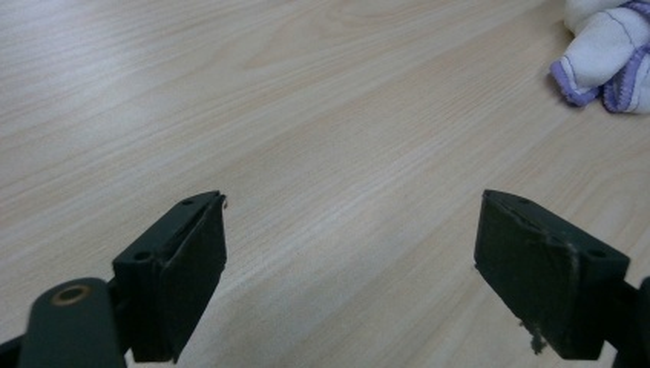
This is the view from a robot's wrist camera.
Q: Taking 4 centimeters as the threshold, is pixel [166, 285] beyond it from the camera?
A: yes
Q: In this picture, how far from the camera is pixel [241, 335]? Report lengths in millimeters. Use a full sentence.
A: Along the camera's viewing axis, pixel [241, 335] is 110 millimeters out.
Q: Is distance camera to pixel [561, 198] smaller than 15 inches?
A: yes
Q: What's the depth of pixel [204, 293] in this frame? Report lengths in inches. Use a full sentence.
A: Looking through the camera, pixel [204, 293] is about 3.2 inches away.
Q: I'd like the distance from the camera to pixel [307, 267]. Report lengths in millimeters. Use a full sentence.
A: From the viewpoint of this photo, pixel [307, 267] is 126 millimeters away.
